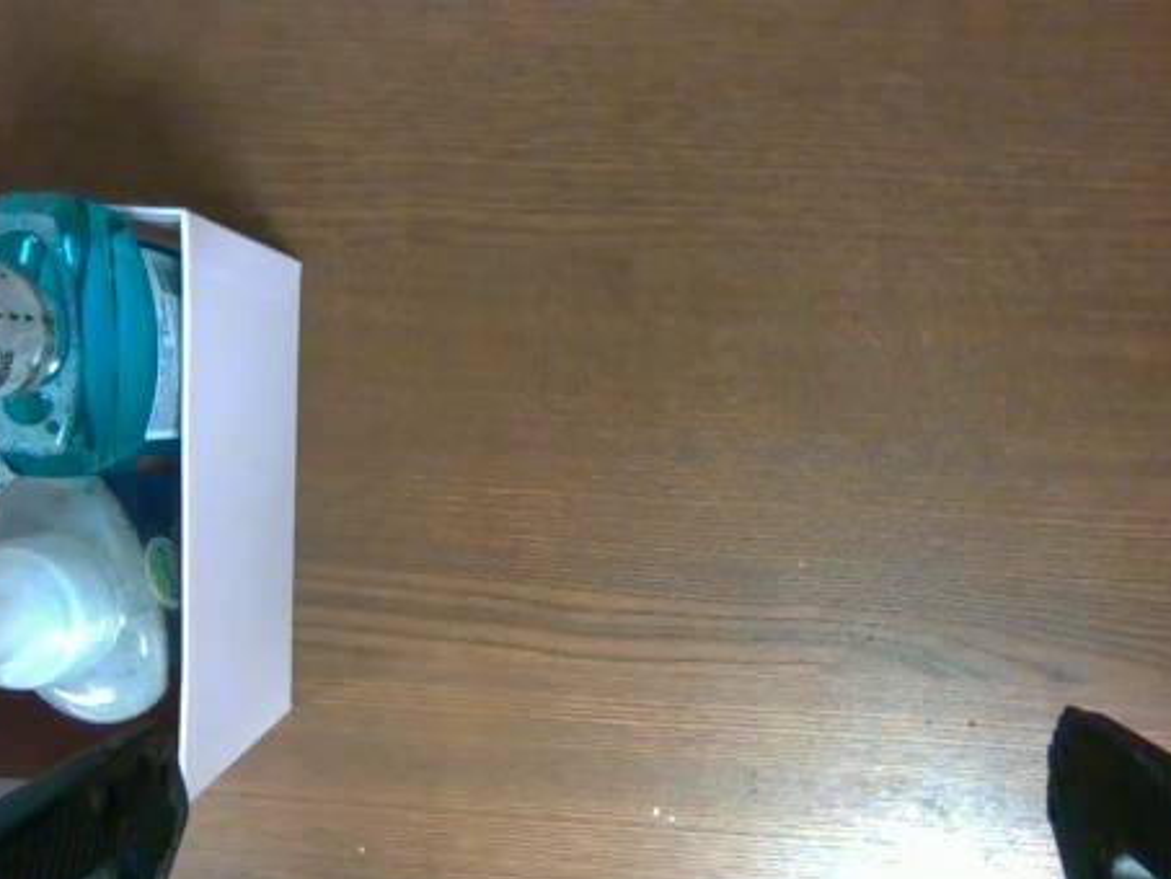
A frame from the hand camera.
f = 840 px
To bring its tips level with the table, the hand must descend 25.4 cm.
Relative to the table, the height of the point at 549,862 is 0.0 cm.
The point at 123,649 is 11.1 cm above the table.
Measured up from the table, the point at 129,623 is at 11.1 cm.
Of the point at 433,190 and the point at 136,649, the point at 136,649 is higher.
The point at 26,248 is 13.5 cm above the table.
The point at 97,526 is 10.5 cm above the table.
